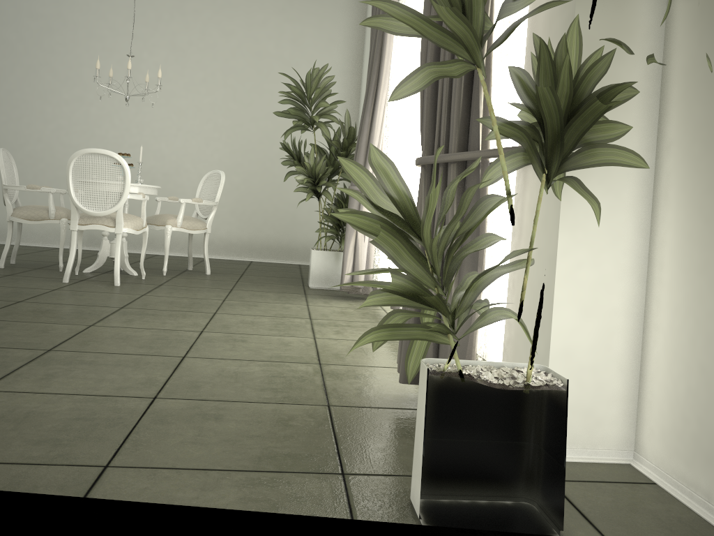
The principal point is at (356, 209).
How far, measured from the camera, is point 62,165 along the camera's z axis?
7856mm

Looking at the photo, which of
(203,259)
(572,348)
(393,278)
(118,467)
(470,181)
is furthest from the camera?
(203,259)

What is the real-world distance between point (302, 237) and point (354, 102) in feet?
6.37

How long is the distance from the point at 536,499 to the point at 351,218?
2.81ft

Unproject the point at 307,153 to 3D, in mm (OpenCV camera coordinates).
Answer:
(-487, -552, 6010)

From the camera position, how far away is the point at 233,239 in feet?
26.6

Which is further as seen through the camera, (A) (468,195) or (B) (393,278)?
(A) (468,195)

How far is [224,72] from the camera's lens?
26.5ft

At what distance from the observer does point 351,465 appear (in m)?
1.73

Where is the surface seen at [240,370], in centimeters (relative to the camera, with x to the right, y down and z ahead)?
(-50, 69, 263)

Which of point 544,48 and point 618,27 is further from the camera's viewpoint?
point 618,27

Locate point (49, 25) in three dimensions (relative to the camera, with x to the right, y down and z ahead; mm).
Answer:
(-3915, -2347, 7847)

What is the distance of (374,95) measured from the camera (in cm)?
471

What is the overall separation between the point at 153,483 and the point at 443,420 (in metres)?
0.74

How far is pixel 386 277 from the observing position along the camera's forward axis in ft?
14.7

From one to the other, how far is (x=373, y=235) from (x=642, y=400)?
105 centimetres

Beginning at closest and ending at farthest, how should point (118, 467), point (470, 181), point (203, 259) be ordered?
1. point (118, 467)
2. point (470, 181)
3. point (203, 259)

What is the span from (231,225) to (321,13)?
121 inches

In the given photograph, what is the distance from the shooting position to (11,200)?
5.65 m

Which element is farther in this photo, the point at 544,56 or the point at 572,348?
the point at 572,348

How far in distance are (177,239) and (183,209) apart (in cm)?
229

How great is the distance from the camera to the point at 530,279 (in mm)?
2094

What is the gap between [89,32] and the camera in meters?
7.90
